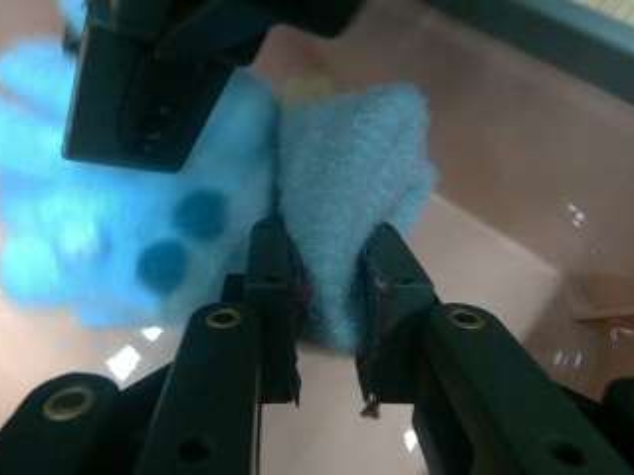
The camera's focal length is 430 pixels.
<question>Give me the range from the camera to pixel x=137, y=139.</question>
<answer>~7.1 cm.</answer>
<question>From the camera's point of view, which is nearer: pixel x=450, y=196 or the fluffy blue glove at x=105, y=208?</question>
<answer>The fluffy blue glove at x=105, y=208.</answer>
<question>For this photo, is pixel x=397, y=398 or pixel x=331, y=430 closer to the camera?</question>
<answer>Pixel x=397, y=398.</answer>
<question>Check whether the distance from the camera to pixel x=531, y=181 exceeds 5.8 cm. (Y/N)</question>
<answer>Y.</answer>
<question>Is pixel x=553, y=32 less than 11 cm out from the lens? (Y/N)</question>
<answer>Y.</answer>
<question>Where along the depth axis is pixel x=371, y=278, counting from the camera?</question>
<answer>~8.2 cm.</answer>
